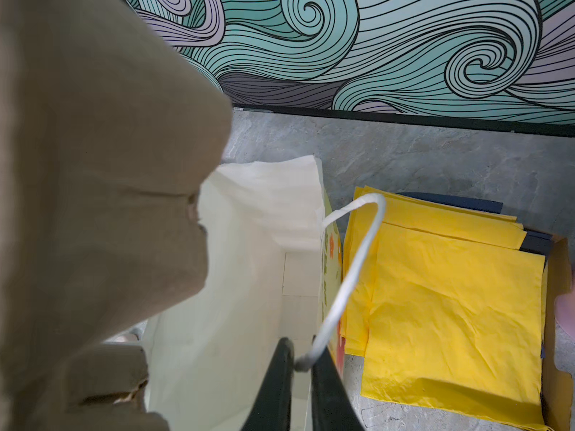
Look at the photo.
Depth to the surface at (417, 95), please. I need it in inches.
18.5 inches
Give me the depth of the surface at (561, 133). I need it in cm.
38.9 centimeters
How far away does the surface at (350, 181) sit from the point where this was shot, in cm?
47.0 centimeters
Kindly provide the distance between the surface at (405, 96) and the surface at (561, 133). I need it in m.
0.264 meters
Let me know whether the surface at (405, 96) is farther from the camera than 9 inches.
yes
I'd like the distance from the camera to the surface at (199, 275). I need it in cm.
7.9 centimeters
